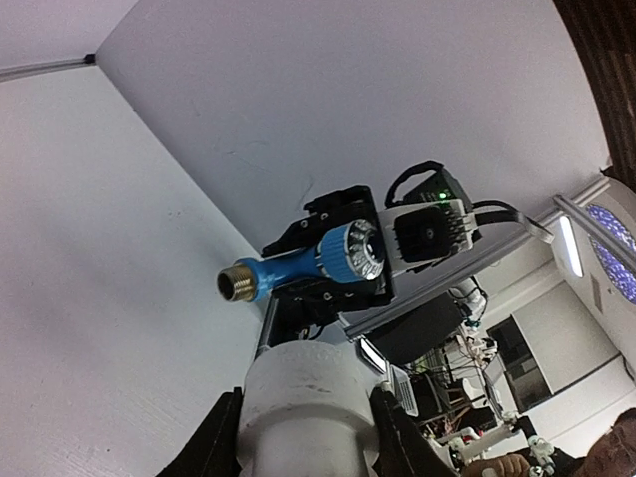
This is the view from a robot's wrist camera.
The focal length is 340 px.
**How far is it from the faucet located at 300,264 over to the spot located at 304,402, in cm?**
14.8 cm.

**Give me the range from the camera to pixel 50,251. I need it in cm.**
36.3 cm.

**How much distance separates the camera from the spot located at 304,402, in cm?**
7.5 cm.

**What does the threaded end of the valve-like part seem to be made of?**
It seems to be made of brass or a similar yellowish metal.

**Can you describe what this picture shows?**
A tilted wrist-camera view shows a blue valve-like part with a threaded end near a black gripper, beside a pale flat surface, with a cluttered room and equipment in the background.

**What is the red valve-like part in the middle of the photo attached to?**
The valve-like part is blue, not red, and it appears to be held by a black gripper.

